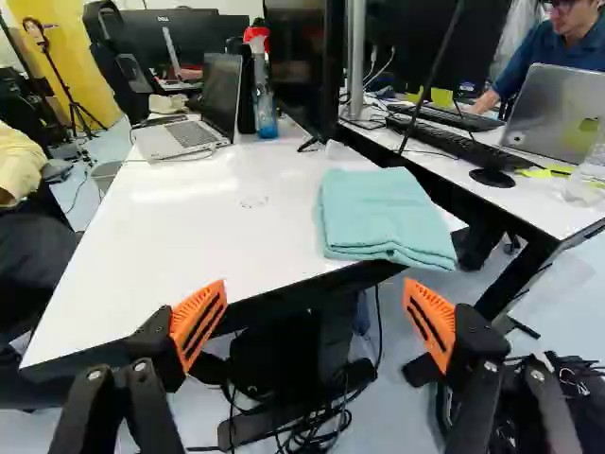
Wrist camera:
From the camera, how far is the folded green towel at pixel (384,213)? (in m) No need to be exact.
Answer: Roughly 0.38 m from the viewpoint.
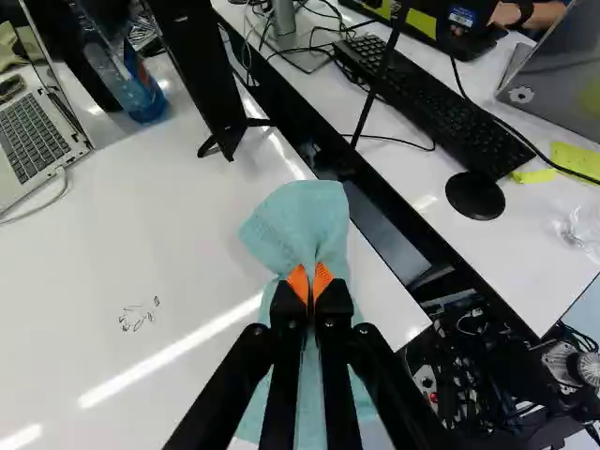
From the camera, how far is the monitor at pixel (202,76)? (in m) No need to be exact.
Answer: Roughly 0.24 m from the viewpoint.
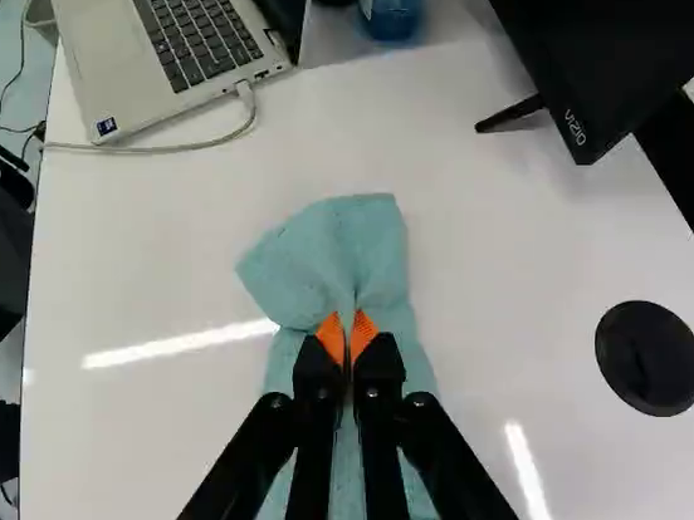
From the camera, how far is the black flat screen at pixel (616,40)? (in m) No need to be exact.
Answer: Roughly 0.20 m from the viewpoint.
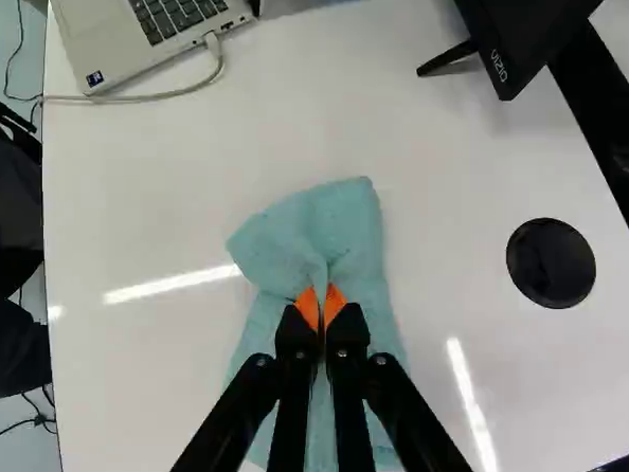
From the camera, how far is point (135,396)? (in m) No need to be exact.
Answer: Roughly 0.22 m from the viewpoint.
